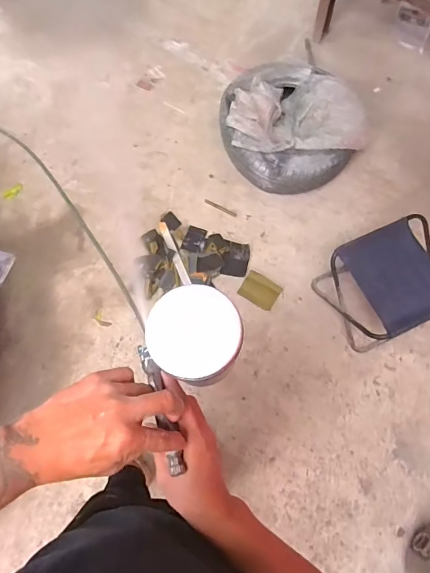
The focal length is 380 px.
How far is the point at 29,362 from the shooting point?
1.343 meters

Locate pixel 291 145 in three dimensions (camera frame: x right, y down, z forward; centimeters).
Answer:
(28.5, -52.7, 144.1)

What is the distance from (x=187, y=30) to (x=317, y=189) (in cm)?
105.4

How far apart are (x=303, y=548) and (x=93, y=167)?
1584 millimetres

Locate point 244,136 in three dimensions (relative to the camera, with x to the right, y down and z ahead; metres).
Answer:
(0.108, -0.551, 1.418)

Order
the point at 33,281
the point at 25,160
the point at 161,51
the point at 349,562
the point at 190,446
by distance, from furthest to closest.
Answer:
the point at 161,51 > the point at 25,160 > the point at 33,281 > the point at 349,562 > the point at 190,446

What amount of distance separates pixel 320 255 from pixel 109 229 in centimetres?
82.6

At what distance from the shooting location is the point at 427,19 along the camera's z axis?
1.729 m

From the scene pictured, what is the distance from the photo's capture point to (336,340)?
1370mm

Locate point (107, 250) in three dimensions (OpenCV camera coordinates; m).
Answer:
(-0.417, -0.138, 1.489)

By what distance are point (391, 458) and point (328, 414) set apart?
0.238 metres

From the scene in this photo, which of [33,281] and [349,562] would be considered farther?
[33,281]

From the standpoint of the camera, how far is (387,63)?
176.4cm

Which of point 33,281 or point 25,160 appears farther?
point 25,160

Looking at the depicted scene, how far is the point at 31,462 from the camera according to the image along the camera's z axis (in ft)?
1.003

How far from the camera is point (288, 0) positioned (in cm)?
186.9

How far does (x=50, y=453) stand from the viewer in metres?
0.310

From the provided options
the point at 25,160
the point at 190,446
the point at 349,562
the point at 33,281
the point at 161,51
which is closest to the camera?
the point at 190,446

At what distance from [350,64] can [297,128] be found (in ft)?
1.654

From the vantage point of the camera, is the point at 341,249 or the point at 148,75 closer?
the point at 341,249

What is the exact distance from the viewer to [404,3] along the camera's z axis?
174.8 cm

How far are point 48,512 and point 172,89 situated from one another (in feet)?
5.622

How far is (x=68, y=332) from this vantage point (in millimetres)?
1399
